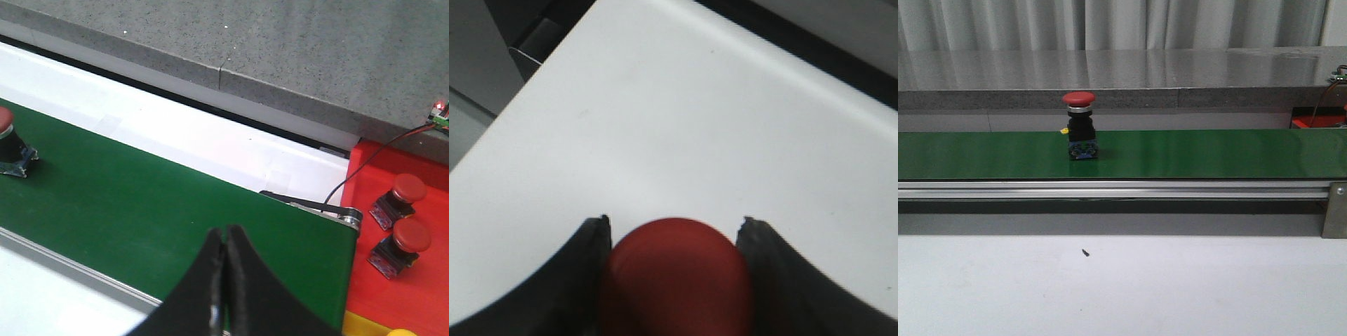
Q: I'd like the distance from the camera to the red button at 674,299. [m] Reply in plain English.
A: It's 0.100 m away.
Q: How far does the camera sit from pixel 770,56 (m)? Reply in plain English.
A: That's 0.224 m.
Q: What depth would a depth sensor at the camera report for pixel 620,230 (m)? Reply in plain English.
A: About 0.191 m from the camera.
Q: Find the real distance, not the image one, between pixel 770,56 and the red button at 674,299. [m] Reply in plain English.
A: It's about 0.162 m.
